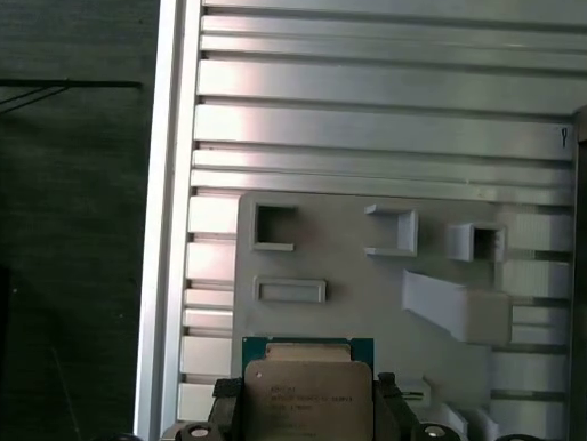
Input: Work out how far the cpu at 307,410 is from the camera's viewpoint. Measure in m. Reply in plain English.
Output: The distance between the lens and the cpu at 307,410 is 0.150 m.
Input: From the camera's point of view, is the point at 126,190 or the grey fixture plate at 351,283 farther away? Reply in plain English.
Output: Looking at the grey fixture plate at 351,283 and the point at 126,190, the one further back is the point at 126,190.
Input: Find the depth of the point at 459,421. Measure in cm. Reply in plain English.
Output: The z-distance from the camera to the point at 459,421 is 35.6 cm.
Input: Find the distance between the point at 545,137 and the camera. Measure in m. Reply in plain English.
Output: Relative to the camera, the point at 545,137 sits at a depth of 0.397 m.
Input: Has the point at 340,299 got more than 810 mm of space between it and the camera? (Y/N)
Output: N
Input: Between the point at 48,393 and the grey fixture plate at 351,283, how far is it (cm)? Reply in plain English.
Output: The straight-line distance between the grey fixture plate at 351,283 and the point at 48,393 is 116.0 cm.
